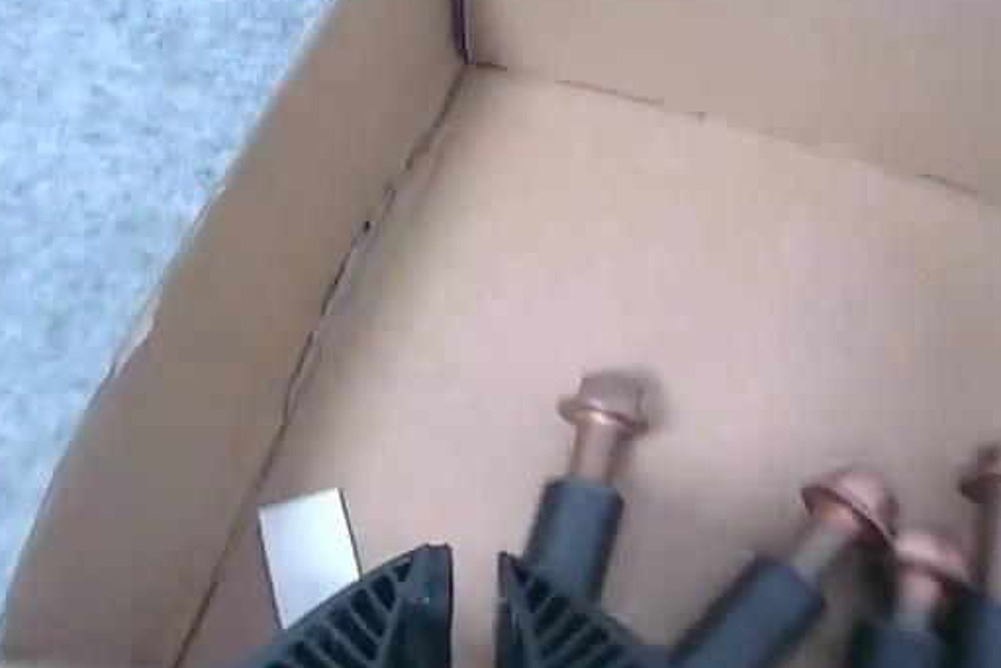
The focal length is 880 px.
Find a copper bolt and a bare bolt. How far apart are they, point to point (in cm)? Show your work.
Copper bolt: at (606, 410), depth: about 18.5 cm
Bare bolt: at (853, 508), depth: about 17.8 cm
Gap in the image plane: about 5.3 cm
Depth gap = 18.5 - 17.8 = 0.7 cm
Total distance = sqrt(gap in the image plane^2 + depth gap^2) = sqrt(5.3^2 + 0.7^2) = 5.3 cm
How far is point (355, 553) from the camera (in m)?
0.19
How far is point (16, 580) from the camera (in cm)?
12.7
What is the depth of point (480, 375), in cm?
20.4
